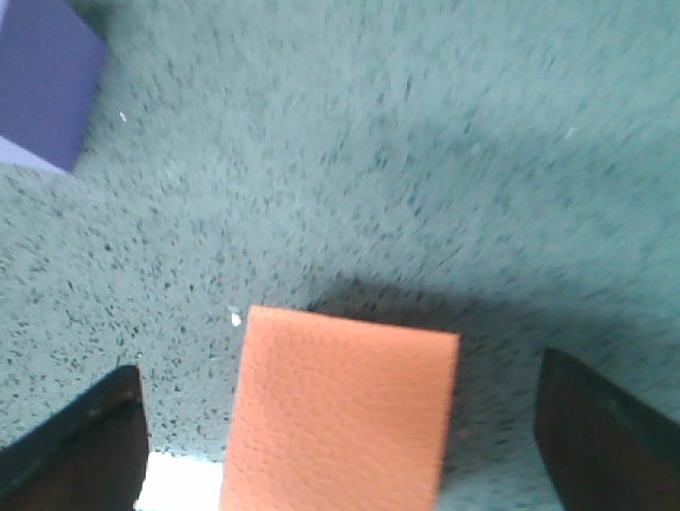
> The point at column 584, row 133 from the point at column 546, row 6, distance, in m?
Approximately 0.056 m.
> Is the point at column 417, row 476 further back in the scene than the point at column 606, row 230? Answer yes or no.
no
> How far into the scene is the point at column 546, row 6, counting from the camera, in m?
Close to 0.237 m.
